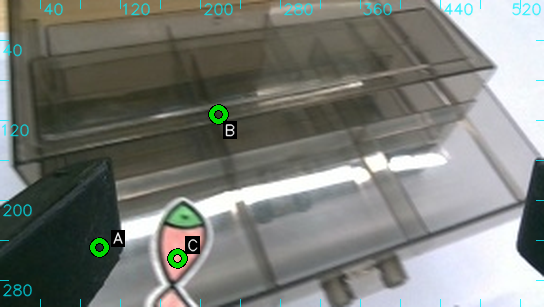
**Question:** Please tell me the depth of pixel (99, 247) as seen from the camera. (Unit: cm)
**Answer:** 8.3

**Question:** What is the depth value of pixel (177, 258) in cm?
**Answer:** 16.7

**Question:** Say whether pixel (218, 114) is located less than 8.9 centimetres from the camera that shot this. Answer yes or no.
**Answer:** no

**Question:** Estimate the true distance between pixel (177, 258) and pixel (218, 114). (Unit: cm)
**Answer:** 6.3

